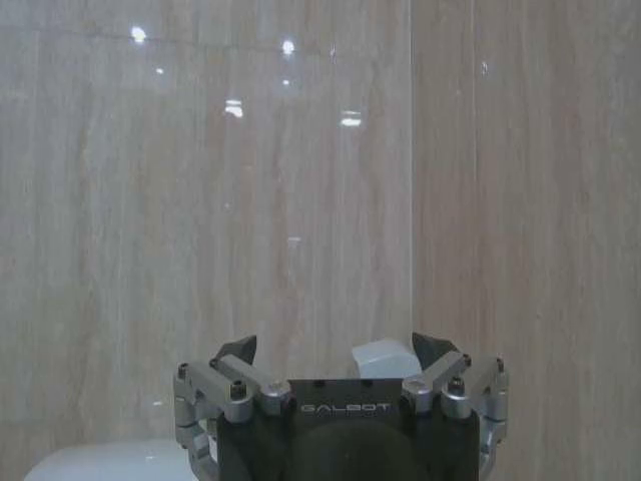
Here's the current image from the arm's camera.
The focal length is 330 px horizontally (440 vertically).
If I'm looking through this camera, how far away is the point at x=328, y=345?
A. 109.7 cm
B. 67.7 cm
B.
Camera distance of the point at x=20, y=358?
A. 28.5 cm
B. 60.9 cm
B.
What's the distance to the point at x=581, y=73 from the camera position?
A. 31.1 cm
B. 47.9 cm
A.
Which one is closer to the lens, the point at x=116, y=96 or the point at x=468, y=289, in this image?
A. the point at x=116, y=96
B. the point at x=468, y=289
B.
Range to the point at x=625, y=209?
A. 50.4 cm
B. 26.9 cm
B.
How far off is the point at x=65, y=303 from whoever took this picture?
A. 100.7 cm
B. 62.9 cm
B.
